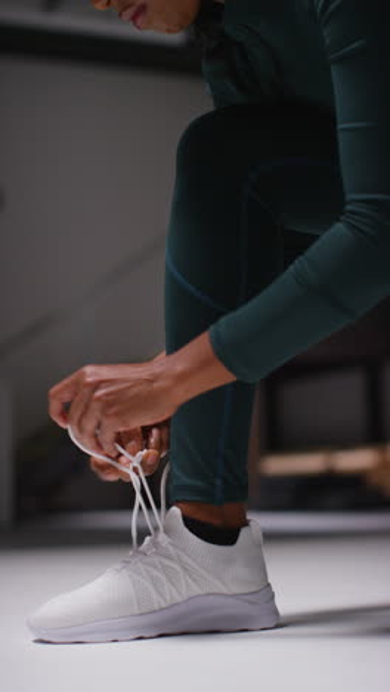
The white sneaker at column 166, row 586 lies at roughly 1.5 metres from the camera.
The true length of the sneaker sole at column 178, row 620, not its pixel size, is 0.3 metres.
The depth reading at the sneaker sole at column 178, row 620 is 1.5 metres.
